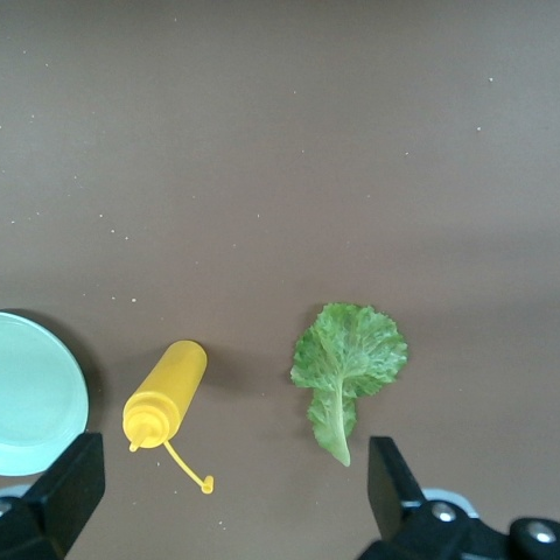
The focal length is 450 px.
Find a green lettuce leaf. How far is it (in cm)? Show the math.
Position in the image: (351, 352)
Opposite edges: (311, 423), (374, 311)
Apparent span = sqrt((374 - 311)^2 + (423 - 311)^2) = 129 px
Actual span: about 13.9 cm
Depth = focal length * actual span / apparent span = 450 * 13.9 / 129 = 48.5 cm
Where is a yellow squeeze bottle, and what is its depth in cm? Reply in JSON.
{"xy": [156, 407], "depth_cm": 35.3}
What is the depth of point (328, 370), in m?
0.479
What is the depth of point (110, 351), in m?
0.505
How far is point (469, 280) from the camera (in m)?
0.469
